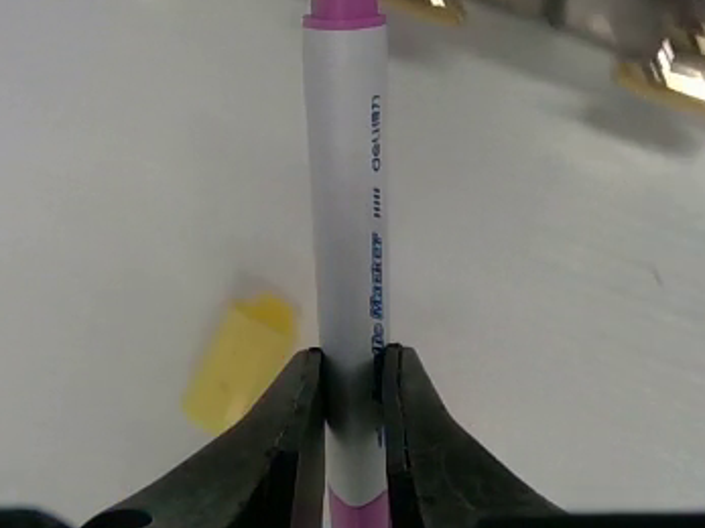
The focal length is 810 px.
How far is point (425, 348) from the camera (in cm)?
25.2
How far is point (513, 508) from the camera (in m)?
0.077
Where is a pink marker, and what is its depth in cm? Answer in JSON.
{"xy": [344, 25], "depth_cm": 12.1}
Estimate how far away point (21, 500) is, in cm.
27.6
